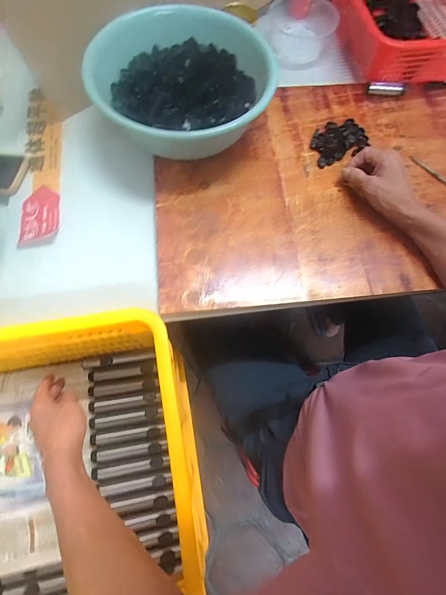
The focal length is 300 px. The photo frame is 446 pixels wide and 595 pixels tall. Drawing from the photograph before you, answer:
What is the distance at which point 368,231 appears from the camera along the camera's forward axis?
0.506m

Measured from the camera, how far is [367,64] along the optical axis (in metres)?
0.606

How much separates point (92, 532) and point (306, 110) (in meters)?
0.728

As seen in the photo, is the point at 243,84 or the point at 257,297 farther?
the point at 243,84

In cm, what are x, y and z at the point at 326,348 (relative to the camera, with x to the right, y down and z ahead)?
(37.3, 18.2, 108.4)

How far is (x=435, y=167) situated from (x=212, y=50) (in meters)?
0.464

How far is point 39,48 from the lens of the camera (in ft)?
1.535

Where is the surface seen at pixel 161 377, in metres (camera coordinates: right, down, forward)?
(-0.078, 0.100, 0.376)

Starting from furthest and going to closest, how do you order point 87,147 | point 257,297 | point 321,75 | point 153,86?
point 321,75 > point 153,86 > point 87,147 > point 257,297

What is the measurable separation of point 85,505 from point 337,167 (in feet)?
2.058

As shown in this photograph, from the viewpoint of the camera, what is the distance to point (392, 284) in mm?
473

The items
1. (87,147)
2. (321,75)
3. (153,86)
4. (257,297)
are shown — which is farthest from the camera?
(321,75)

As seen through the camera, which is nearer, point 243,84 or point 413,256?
point 413,256

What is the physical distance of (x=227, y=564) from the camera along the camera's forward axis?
35.27 inches

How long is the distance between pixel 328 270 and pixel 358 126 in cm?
31.0

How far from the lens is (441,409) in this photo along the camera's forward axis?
236 mm

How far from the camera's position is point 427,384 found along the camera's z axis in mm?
275

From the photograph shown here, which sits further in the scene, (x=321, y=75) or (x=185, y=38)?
(x=321, y=75)

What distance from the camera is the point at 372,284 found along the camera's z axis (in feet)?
1.550

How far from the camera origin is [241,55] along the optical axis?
0.542 metres

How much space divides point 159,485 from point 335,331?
777 mm

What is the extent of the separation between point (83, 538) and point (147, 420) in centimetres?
24.2

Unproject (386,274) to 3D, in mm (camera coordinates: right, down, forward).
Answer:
(260, -37, 478)
